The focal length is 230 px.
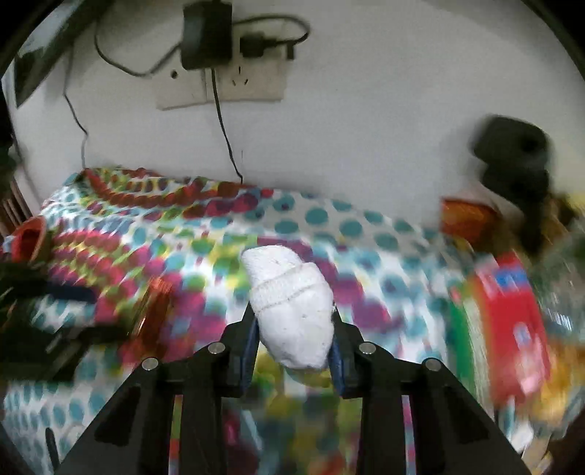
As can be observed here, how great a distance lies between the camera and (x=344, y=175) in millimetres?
240

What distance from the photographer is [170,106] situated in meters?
0.218

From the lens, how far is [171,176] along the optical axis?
301 millimetres

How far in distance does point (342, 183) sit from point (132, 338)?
0.834ft

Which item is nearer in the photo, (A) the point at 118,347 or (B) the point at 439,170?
(A) the point at 118,347

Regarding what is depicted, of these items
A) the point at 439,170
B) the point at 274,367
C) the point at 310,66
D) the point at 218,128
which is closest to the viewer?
the point at 274,367

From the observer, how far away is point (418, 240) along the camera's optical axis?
0.668ft

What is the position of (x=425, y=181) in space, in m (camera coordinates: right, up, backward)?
(0.150, 0.075, -0.215)

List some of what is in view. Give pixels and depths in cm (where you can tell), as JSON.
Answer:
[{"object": "black adapter", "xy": [206, 33]}, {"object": "polka-dot cloth", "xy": [329, 219], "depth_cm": 22.2}, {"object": "rolled white sock", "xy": [288, 303], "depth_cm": 9.3}, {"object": "red box", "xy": [512, 311]}, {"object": "orange packet", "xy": [466, 219], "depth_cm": 20.9}, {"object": "white wall", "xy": [365, 128], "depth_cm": 19.5}]

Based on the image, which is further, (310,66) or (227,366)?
(310,66)

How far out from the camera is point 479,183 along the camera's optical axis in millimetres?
186

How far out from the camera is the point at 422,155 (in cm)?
19.6

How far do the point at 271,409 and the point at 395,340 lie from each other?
0.309ft

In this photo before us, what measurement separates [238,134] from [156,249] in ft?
0.516

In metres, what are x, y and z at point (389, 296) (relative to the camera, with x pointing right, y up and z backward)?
(0.076, -0.038, -0.161)

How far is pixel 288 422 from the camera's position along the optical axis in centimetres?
10.1

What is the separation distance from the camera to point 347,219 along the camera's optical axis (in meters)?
0.222

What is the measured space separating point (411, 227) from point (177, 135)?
31.4 centimetres
